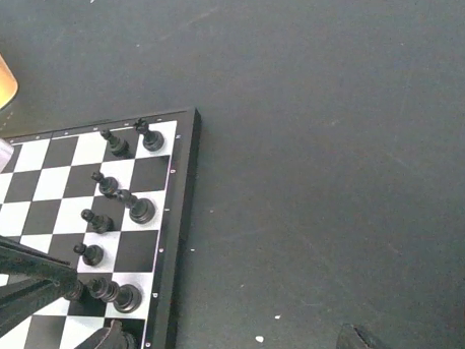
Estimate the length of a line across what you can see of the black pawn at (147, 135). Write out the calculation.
Physical size: about 2.7 cm
Opposite edges: (135, 122), (160, 148)
Size in the image = sqrt((160 - 135)^2 + (148 - 122)^2) = 36 px
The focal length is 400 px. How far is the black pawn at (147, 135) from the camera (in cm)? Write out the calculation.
Distance from the camera = focal length * physical size / size in the image = 400 * 2.7 / 36 = 30.0 cm
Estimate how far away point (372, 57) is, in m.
0.310
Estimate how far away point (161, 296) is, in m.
0.265
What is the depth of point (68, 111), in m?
0.398
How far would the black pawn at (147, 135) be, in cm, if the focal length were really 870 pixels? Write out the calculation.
Distance from the camera = focal length * physical size / size in the image = 870 * 2.7 / 36 = 65.2 cm
